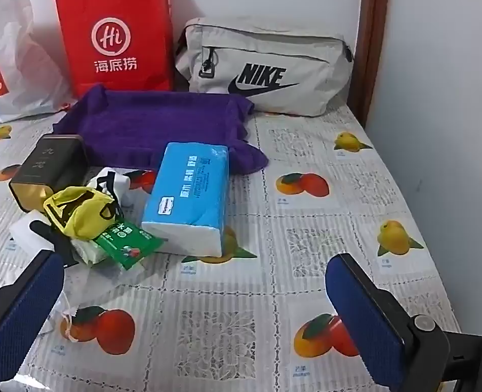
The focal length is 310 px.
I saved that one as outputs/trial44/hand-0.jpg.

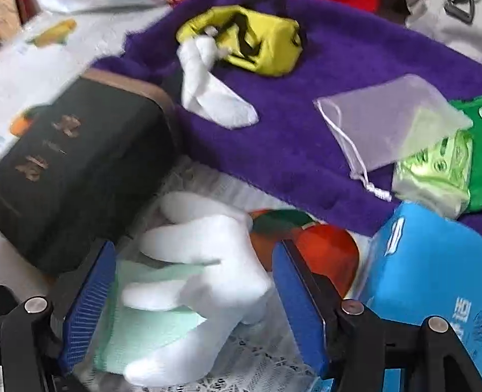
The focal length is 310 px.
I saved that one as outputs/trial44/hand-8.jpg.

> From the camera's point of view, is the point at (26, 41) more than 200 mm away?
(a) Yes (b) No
(a) Yes
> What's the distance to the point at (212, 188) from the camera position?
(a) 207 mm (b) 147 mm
(a) 207 mm
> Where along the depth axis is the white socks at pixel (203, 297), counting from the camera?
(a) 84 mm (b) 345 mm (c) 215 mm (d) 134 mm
(d) 134 mm
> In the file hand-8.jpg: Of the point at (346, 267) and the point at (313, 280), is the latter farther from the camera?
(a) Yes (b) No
(b) No
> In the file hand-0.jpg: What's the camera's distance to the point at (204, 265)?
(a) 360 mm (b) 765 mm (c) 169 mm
(a) 360 mm
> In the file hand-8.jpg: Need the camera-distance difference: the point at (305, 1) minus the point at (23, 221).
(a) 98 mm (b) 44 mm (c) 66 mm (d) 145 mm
(d) 145 mm
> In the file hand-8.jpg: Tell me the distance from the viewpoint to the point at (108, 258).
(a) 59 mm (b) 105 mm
(b) 105 mm
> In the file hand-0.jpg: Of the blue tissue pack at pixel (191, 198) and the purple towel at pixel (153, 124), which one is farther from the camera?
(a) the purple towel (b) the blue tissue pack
(a) the purple towel
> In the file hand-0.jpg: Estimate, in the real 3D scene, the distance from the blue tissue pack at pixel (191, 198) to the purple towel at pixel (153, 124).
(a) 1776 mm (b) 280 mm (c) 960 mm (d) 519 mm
(b) 280 mm
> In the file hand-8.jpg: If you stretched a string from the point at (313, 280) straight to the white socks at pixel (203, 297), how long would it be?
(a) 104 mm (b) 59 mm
(b) 59 mm
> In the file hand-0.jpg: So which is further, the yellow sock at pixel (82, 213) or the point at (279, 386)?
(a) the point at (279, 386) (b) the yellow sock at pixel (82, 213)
(b) the yellow sock at pixel (82, 213)
